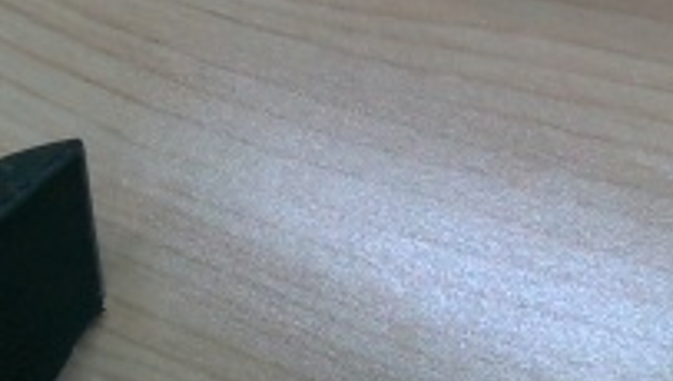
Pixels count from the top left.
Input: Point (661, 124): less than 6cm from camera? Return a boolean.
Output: False
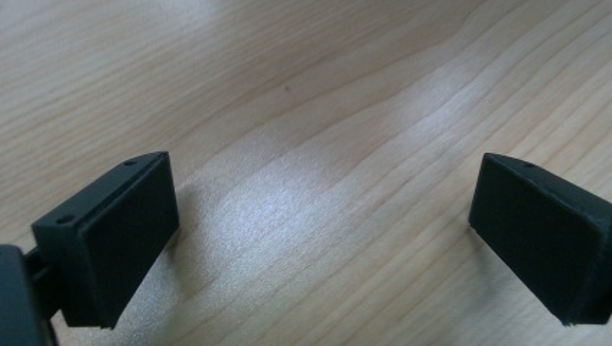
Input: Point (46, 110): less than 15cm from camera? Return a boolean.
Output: True
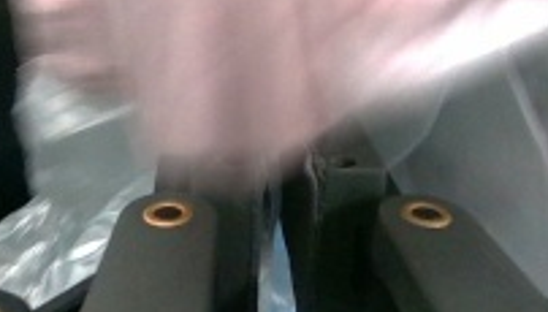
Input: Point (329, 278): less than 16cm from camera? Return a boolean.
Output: True
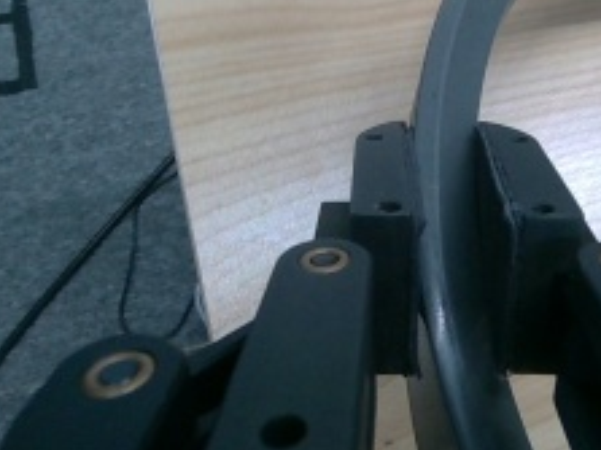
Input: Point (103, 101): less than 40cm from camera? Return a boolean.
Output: False
